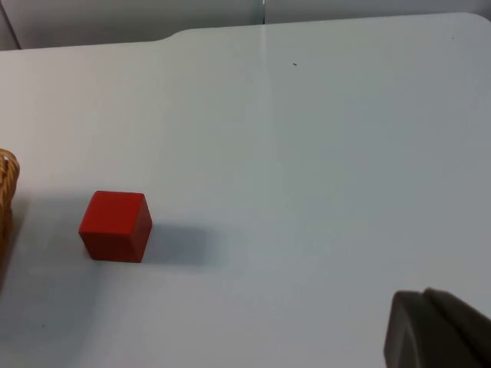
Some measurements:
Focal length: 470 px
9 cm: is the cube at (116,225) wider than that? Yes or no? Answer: No.
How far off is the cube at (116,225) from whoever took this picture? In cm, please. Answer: 42.8 cm from the camera.
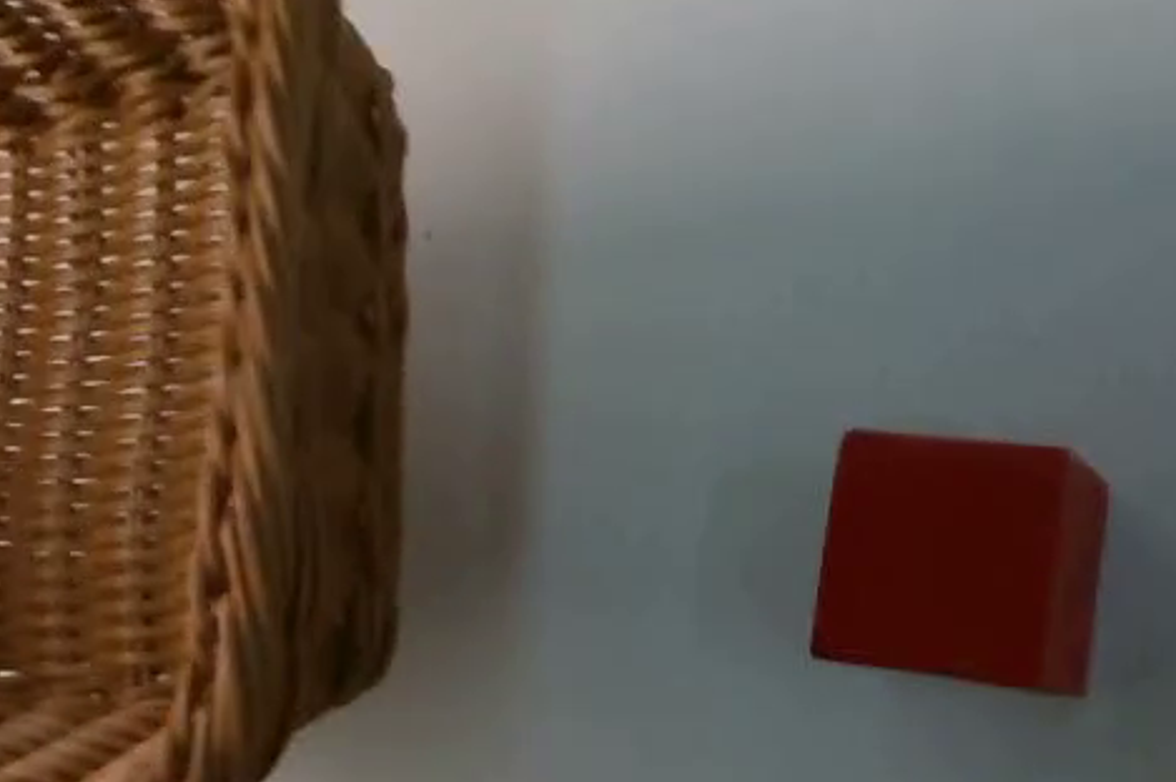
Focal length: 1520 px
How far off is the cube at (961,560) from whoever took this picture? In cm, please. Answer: 32.2 cm from the camera.
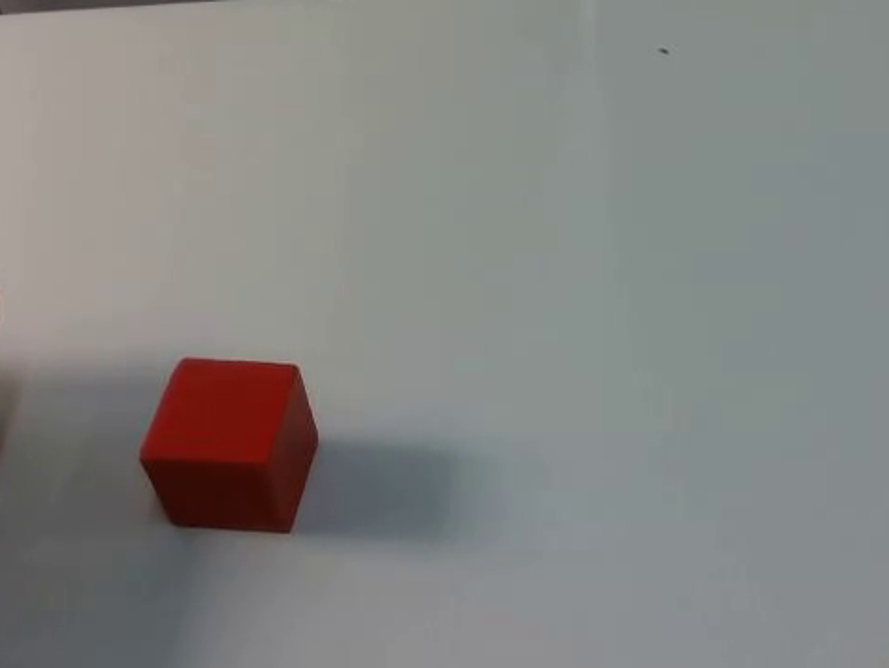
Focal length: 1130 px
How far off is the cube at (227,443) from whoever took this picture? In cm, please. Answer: 42.8 cm from the camera.
